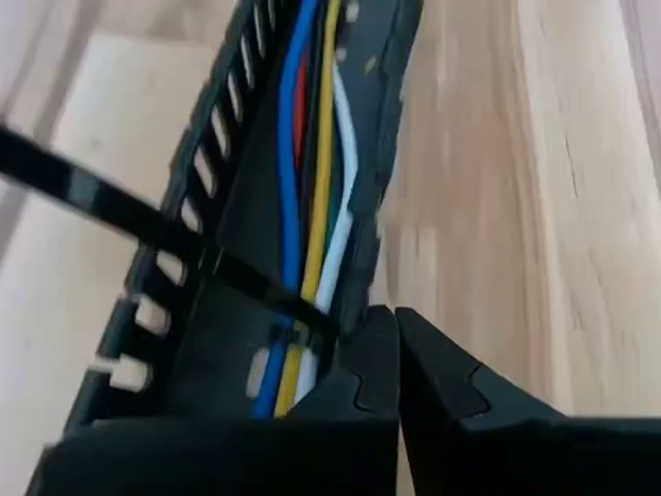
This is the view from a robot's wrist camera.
Q: How long would a straight line from the surface at (252, 36) to the black slotted duct seen at (210, 219) be? Answer in a sentence.
A: The actual distance between the surface at (252, 36) and the black slotted duct seen at (210, 219) is close to 6.4 cm.
Q: How long would a straight line from the surface at (547, 254) to the surface at (17, 276) be? Answer in a sentence.
A: The actual distance between the surface at (547, 254) and the surface at (17, 276) is close to 17.2 cm.
Q: How long would a straight line from the surface at (369, 276) to the surface at (252, 375) be? Answer in a sentence.
A: The actual distance between the surface at (369, 276) and the surface at (252, 375) is close to 4.5 cm.
